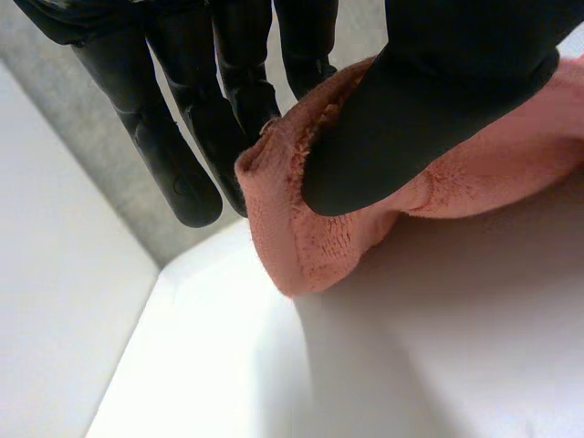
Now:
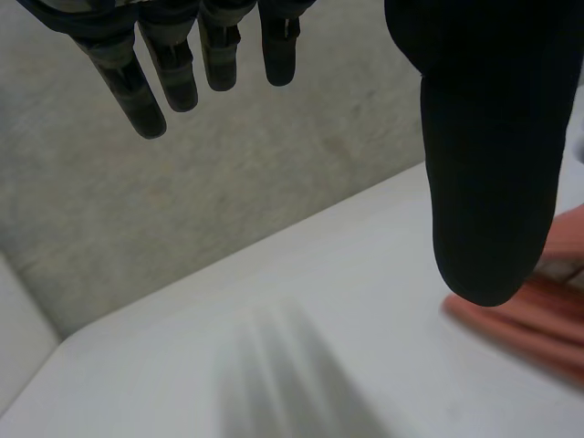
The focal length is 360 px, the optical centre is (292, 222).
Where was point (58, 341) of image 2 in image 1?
[159, 269]
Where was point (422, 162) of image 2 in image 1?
hidden
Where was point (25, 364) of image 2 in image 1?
[140, 285]
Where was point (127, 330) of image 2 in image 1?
[223, 253]
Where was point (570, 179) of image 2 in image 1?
out of view
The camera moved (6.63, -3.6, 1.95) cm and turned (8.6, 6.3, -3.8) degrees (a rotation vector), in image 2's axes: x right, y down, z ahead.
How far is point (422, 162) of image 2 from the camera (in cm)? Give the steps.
Same point in image 1: hidden, so can't triangulate
Depth by eye ≈ 74.4 cm
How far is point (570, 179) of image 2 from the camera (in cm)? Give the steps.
Same point in image 1: out of view, so can't triangulate
Depth by eye ≈ 39.0 cm
